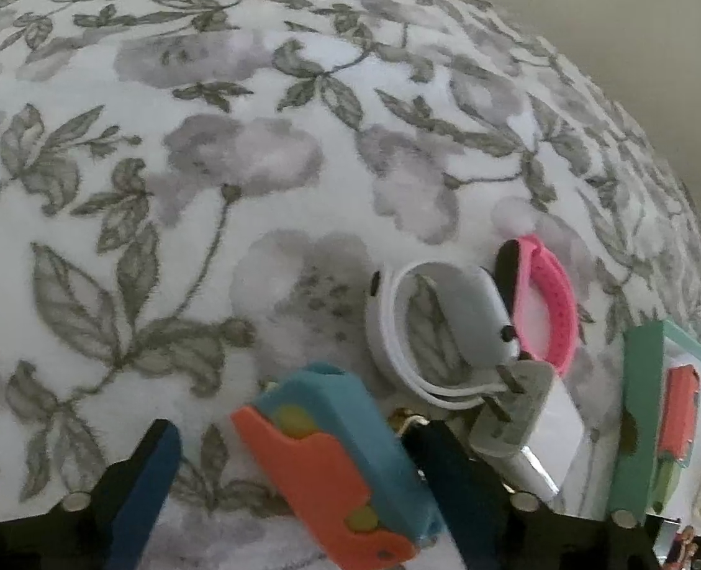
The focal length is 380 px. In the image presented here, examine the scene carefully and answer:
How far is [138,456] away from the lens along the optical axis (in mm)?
78

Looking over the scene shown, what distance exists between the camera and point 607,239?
213mm

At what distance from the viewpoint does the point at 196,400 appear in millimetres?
115

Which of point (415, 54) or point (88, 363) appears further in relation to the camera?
point (415, 54)

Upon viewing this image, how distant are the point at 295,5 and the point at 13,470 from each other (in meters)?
0.29

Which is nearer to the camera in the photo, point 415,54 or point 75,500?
point 75,500

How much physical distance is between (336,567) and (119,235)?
14.8 centimetres

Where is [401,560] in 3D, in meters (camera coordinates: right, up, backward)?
(0.019, -0.083, -0.094)

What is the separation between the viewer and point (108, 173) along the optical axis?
129 mm

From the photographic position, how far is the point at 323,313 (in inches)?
5.45

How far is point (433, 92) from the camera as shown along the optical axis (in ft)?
0.64

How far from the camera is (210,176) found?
142 mm

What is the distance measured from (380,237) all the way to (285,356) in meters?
0.06

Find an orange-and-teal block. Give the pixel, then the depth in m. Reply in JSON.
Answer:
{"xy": [342, 477], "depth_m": 0.097}

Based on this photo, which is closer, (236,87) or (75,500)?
(75,500)

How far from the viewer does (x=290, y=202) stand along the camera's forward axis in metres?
0.15

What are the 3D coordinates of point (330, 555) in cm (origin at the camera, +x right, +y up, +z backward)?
(-0.4, -8.6, -10.0)

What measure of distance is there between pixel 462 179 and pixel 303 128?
0.265 ft
